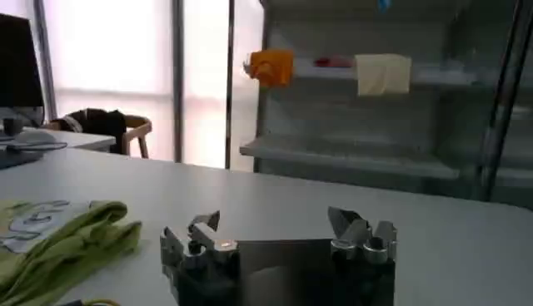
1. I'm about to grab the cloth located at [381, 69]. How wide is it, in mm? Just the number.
195
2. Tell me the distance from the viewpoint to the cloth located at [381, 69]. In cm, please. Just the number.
105.6
